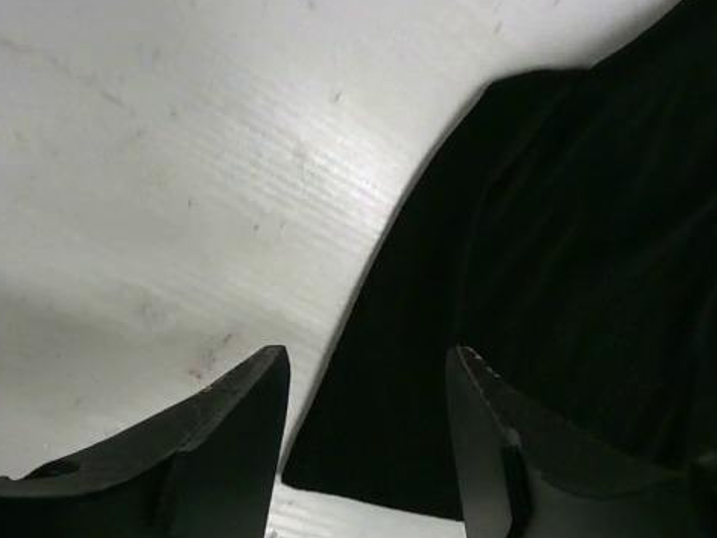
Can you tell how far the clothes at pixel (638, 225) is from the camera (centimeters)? The distance between the lens and the clothes at pixel (638, 225) is 24 cm.
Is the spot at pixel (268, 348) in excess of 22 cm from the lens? No.
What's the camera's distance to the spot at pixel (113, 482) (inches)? From the lens, the spot at pixel (113, 482) is about 3 in away.
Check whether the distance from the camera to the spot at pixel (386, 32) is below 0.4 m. Yes.
